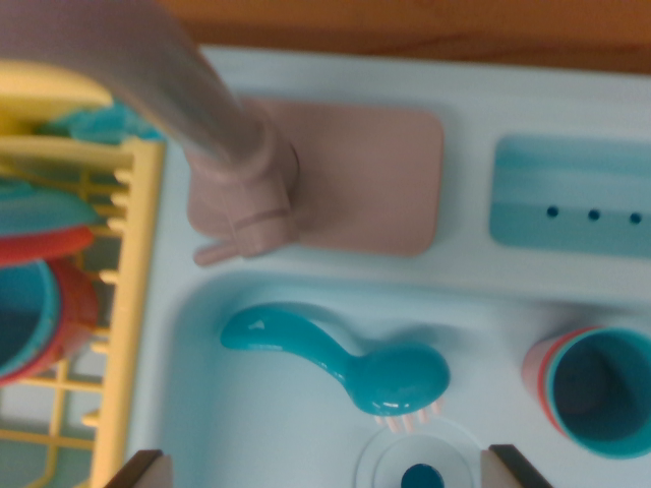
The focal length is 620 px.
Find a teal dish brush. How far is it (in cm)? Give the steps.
Location: (394, 383)
Opposite edges: (251, 308), (439, 403)
Span in the image = sqrt((439 - 251)^2 + (403 - 308)^2) = 211 px
Actual span: about 9.0 cm
Depth = focal length * actual span / span in the image = 620 * 9.0 / 211 = 26.4 cm
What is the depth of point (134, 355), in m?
0.218
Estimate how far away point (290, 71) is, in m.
0.228
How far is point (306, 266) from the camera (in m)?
0.220
